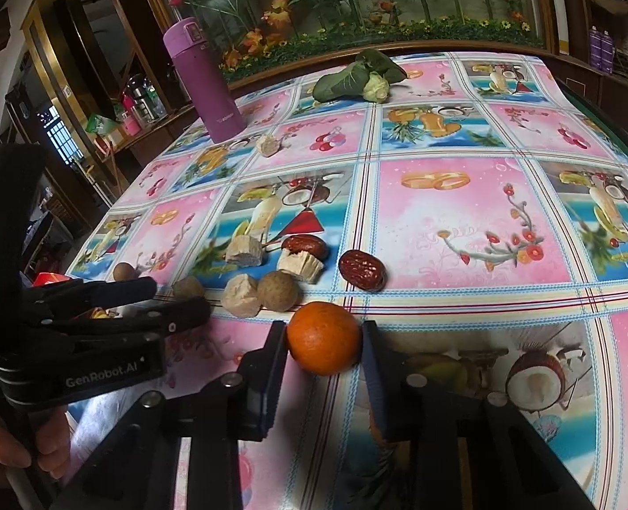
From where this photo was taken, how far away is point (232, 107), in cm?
about 37.7 centimetres
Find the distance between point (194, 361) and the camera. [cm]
about 14.4 centimetres
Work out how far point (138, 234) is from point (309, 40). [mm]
about 1189 millimetres
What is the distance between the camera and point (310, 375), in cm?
about 12.1 centimetres
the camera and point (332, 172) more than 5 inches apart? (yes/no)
yes
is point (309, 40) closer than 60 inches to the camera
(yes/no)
yes
